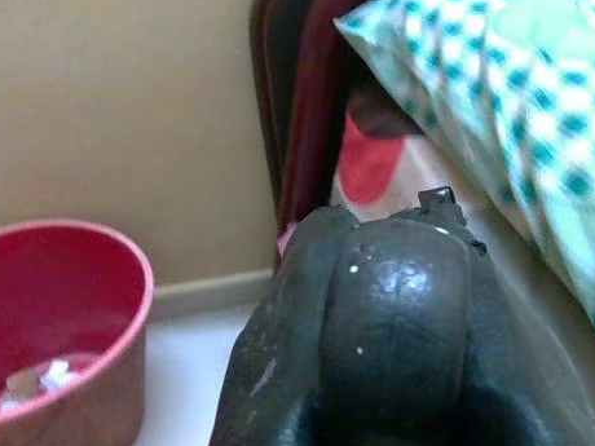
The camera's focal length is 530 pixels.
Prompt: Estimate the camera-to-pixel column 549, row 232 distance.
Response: 30.4cm.

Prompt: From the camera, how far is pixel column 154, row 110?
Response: 64.1cm.

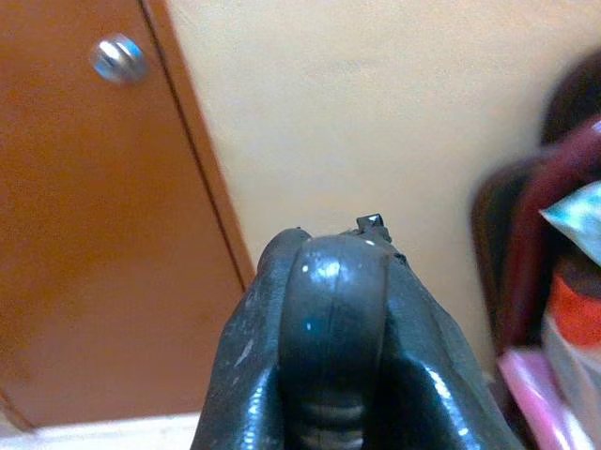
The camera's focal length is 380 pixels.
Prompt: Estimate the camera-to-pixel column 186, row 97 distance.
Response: 58.0cm.

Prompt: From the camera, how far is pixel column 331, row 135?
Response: 60.0cm.

